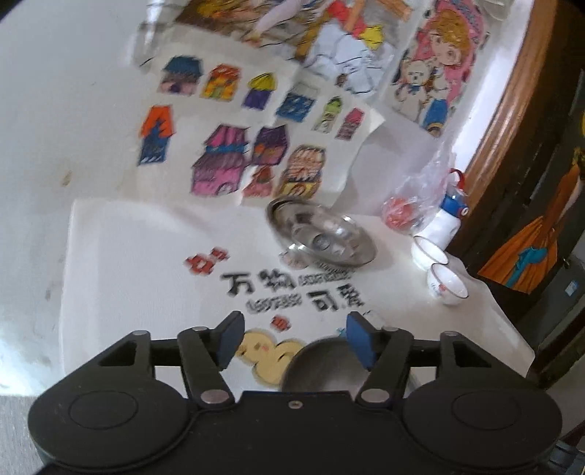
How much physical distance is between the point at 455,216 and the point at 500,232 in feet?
1.314

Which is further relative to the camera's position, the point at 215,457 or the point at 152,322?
the point at 152,322

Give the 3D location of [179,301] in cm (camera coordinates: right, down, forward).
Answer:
(-10.6, 4.6, 23.5)

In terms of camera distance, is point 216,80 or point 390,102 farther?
point 390,102

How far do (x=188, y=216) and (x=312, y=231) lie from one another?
0.598 feet

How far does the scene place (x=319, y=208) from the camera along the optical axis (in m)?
0.449

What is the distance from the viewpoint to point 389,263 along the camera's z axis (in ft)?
1.483

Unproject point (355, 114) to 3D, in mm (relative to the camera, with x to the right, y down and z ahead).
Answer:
(102, -228, 408)

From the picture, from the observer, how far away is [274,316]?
0.882 feet

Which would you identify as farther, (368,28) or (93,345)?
(368,28)

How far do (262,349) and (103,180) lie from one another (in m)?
0.283

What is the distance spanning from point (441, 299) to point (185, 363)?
0.434 m

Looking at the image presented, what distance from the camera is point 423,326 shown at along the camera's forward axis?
0.347m

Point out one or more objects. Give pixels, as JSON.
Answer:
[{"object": "clear plastic bag", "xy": [421, 197]}]

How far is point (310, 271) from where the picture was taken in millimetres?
354

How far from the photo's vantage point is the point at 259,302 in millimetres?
276

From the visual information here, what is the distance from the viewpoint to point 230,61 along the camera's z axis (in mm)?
265

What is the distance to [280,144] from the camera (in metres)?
0.382
